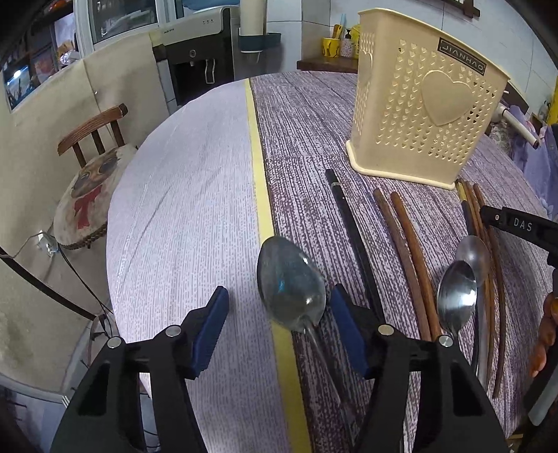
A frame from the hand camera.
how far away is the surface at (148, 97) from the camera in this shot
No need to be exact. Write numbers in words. sixty-four centimetres
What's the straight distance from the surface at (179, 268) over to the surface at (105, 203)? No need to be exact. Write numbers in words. thirty-six centimetres
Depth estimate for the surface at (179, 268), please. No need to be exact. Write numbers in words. fourteen centimetres
